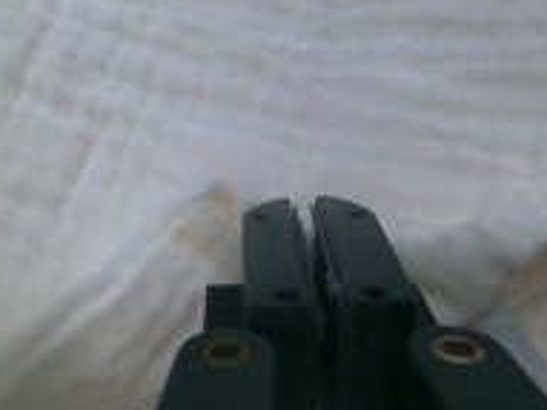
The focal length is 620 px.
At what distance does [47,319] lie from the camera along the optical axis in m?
0.118

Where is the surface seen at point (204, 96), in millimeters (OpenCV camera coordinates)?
(-16, -25, 144)

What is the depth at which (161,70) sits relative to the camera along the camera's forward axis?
155 millimetres

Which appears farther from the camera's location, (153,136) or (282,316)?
(153,136)

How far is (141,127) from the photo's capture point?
144 mm

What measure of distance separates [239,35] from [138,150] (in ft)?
0.129

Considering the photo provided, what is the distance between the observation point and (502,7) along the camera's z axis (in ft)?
0.453

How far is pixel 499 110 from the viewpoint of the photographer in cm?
12.5

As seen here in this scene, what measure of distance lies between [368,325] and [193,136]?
0.074 meters

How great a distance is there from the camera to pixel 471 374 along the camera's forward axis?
6.5 cm

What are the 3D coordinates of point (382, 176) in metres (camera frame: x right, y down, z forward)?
(0.021, -0.005, 0.120)

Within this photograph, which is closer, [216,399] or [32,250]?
[216,399]

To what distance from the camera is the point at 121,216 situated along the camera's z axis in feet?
0.422

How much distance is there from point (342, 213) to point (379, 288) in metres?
0.023

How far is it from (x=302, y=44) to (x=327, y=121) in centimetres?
2.6

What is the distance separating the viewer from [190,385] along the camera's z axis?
0.063m

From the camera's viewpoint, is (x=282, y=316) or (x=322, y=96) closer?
(x=282, y=316)

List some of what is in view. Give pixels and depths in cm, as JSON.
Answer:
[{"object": "cloth", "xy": [244, 98], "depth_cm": 14.0}]
